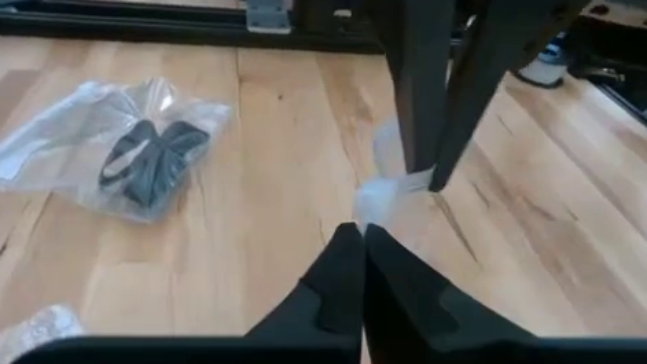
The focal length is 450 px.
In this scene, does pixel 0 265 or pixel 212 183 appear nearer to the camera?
pixel 0 265

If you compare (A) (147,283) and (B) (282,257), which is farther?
(B) (282,257)

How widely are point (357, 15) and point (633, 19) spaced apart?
0.10m

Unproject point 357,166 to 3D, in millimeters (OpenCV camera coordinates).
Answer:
(29, -13, 373)

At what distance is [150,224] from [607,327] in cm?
29.9

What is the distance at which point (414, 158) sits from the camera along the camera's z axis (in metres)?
0.14

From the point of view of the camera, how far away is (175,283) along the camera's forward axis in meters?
0.26

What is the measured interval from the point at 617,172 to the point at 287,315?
452 millimetres

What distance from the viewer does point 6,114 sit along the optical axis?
36.7 centimetres

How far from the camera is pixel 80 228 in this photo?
284 mm

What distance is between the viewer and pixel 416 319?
0.208 feet

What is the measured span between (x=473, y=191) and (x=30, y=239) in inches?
12.55

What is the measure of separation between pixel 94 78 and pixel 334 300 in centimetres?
44.1

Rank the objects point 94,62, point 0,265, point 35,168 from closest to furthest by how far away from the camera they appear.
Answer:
1. point 0,265
2. point 35,168
3. point 94,62

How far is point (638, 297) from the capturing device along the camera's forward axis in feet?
0.98

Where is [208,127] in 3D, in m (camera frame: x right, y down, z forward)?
(-0.094, -0.045, 0.361)

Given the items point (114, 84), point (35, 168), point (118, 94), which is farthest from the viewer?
point (114, 84)

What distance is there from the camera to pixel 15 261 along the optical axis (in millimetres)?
259

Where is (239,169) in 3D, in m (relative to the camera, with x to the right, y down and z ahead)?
(-0.066, -0.010, 0.350)

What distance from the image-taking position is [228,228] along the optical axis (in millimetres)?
301

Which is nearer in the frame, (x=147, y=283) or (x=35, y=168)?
(x=147, y=283)

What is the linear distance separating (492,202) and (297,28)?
0.32 m

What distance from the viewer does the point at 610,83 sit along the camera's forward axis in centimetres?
59.2
